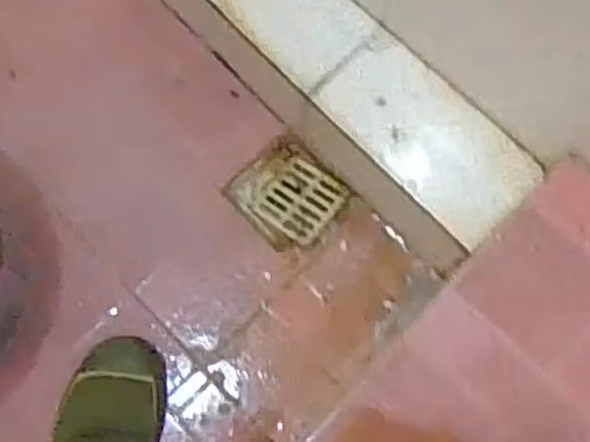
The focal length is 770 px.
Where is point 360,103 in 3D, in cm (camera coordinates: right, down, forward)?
(5.9, -10.7, 70.1)

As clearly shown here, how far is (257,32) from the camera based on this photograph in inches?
27.86

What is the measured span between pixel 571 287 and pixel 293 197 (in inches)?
12.39

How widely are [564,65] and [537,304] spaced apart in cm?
19.3

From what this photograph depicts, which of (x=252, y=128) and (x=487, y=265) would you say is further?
(x=252, y=128)

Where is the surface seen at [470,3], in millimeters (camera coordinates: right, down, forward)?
(147, -183, 655)

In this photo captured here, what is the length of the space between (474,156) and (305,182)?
0.205m

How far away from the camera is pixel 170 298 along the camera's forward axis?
2.604 ft

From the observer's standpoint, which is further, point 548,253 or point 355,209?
point 355,209

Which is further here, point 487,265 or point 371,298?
point 371,298

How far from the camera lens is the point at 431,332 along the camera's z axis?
1.948 feet

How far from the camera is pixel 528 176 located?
0.677 m

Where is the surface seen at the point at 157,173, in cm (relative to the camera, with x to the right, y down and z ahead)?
(-14.8, -5.1, 82.1)

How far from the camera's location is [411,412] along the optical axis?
58.1 centimetres

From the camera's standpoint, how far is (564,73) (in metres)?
0.632

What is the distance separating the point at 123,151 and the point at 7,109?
0.134 metres

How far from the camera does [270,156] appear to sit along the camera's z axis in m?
0.831

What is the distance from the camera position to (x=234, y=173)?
2.703 ft

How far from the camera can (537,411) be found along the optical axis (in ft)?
1.923

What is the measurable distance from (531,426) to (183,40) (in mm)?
531

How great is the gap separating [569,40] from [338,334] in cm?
35.4
